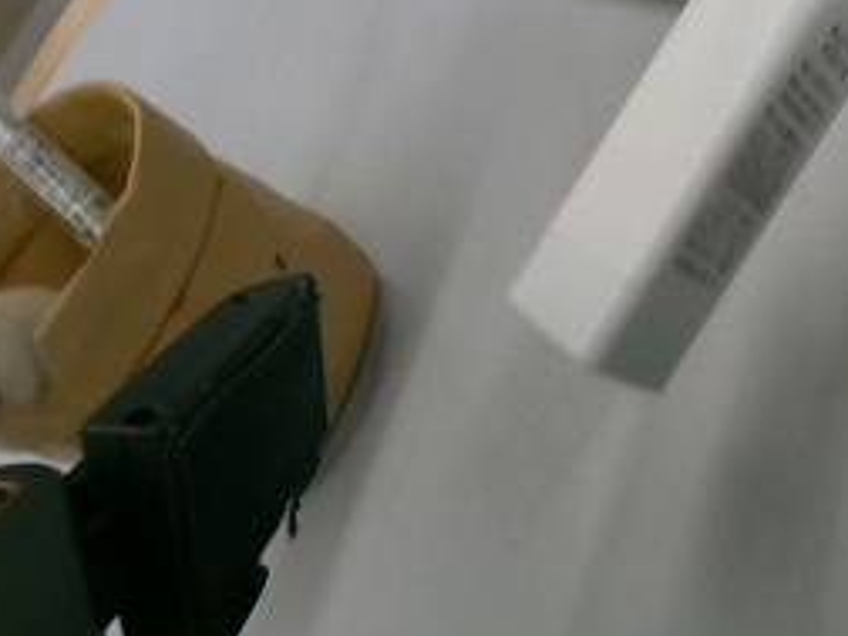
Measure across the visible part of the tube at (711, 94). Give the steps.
True span ≈ 2.4 cm
Endpoints: (653, 57), (809, 157)
Span in the image = √((809 − 653)² + (157 − 57)²) = 185 px
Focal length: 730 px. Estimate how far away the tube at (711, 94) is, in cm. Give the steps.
Distance = focal length × true span ÷ span in the image = 730 × 2.4 ÷ 185 = 9.5 cm
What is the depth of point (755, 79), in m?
0.087
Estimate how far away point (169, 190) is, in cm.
14.3
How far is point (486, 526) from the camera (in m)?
0.161
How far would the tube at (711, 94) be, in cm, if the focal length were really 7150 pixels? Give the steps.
Distance = focal length × true span ÷ span in the image = 7150 × 2.4 ÷ 185 = 92.8 cm
